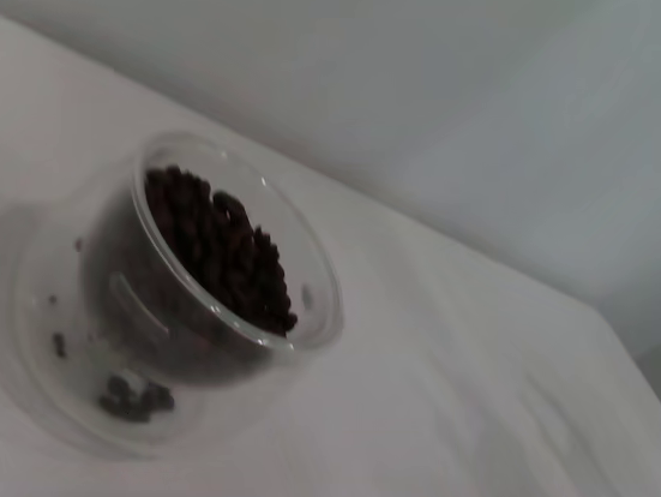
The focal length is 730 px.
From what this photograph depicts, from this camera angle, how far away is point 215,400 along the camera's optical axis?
295 millimetres

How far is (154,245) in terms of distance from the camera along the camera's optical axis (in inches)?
7.80

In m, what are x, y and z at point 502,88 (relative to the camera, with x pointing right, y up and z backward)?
(0.129, 0.121, -0.549)

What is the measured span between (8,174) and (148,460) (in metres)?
0.126

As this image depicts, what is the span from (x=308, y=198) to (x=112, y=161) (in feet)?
0.551

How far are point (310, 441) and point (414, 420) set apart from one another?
10.0 cm

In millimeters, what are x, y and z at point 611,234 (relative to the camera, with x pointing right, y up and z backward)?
(304, 15, -794)

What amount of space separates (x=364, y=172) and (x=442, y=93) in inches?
3.40

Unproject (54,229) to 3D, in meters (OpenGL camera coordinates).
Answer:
(-0.108, 0.007, -0.288)

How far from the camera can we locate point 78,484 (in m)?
0.227

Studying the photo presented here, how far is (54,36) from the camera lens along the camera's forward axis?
1.267 ft

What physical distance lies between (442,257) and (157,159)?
410mm

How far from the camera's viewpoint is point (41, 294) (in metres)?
0.262

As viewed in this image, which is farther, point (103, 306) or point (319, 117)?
point (319, 117)

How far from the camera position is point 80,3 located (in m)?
0.378

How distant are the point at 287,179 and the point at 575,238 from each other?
41.3 cm

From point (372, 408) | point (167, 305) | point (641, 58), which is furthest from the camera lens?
point (641, 58)

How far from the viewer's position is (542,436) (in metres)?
0.537

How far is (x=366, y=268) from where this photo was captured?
1.604 feet

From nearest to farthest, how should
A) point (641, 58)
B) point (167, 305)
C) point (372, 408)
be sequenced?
point (167, 305), point (372, 408), point (641, 58)

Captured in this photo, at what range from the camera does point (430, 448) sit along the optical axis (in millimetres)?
402

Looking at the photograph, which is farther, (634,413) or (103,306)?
(634,413)

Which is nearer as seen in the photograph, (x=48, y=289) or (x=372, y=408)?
(x=48, y=289)
